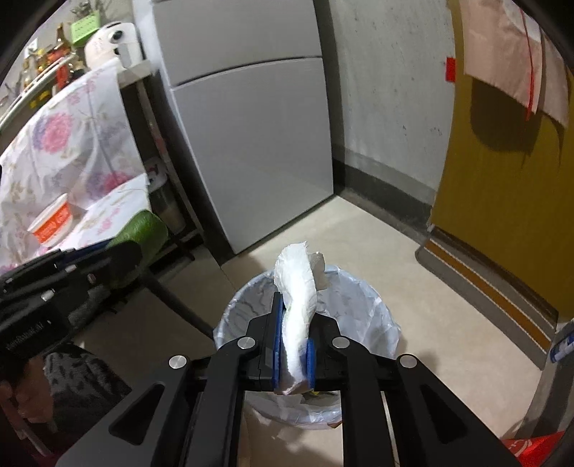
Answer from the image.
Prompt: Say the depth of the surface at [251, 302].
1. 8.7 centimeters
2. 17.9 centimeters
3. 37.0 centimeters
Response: 3

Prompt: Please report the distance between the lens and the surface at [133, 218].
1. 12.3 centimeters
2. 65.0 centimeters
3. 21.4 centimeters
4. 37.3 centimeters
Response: 1

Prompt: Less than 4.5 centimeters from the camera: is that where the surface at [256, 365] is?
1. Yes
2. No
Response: 2

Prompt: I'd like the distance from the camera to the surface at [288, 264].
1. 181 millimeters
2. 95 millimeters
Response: 2

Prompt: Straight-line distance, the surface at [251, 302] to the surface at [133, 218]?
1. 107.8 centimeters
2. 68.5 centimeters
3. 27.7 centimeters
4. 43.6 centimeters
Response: 3

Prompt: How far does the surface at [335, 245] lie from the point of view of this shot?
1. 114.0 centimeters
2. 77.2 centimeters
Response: 2

